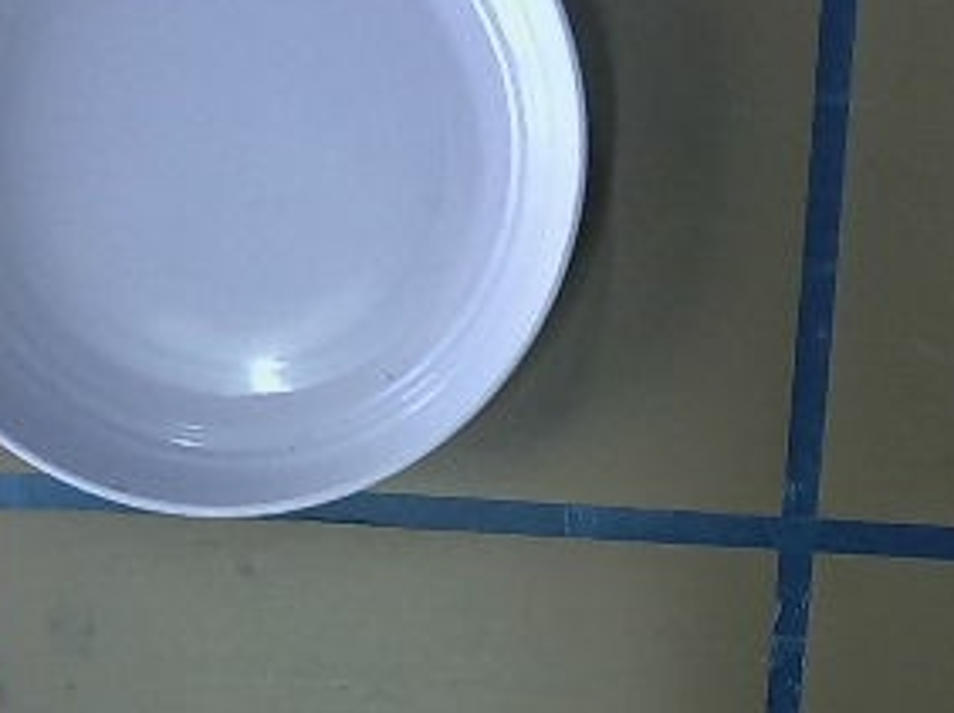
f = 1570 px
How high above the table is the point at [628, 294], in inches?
It's 0.0 in up.

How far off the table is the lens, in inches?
It's 17.5 in up.

